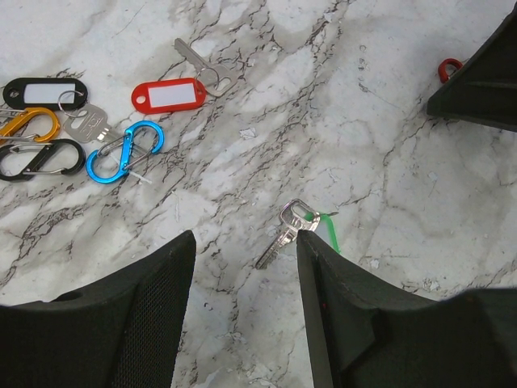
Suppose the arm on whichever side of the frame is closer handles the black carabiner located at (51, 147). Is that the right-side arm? no
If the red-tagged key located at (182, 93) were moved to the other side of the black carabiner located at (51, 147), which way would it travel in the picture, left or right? left
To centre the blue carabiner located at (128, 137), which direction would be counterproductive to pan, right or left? right
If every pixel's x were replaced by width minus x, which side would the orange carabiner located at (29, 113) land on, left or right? right
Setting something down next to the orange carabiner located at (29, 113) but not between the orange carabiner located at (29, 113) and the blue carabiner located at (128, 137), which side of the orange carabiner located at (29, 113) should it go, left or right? left
